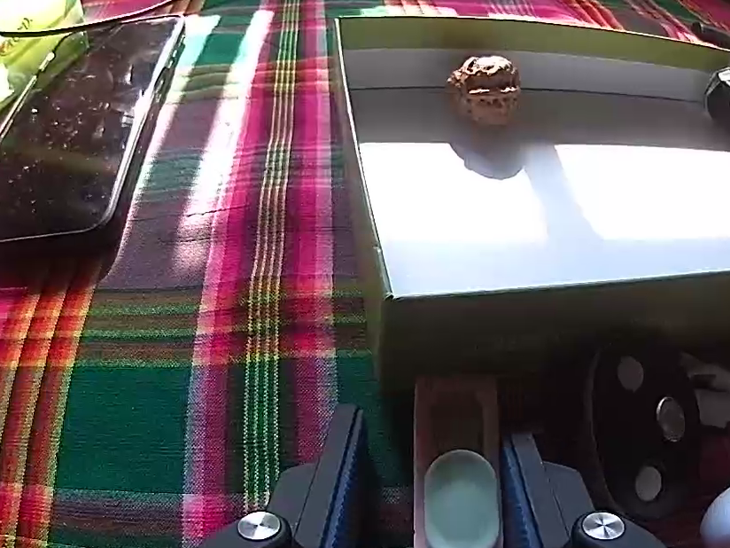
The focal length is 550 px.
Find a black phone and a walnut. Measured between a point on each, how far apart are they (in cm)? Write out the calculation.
Black phone: at (57, 175), depth ≈ 16.3 cm
Walnut: at (485, 87), depth ≈ 19.9 cm
Offset in the image plane ≈ 16.1 cm
Depth offset = 19.9 - 16.3 = 3.6 cm
Straight-line distance = √(offset in the image plane² + depth offset²) = √(16.1² + 3.6²) = 16.5 cm
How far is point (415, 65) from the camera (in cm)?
22.1
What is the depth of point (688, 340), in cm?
14.4
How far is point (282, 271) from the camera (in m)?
0.160
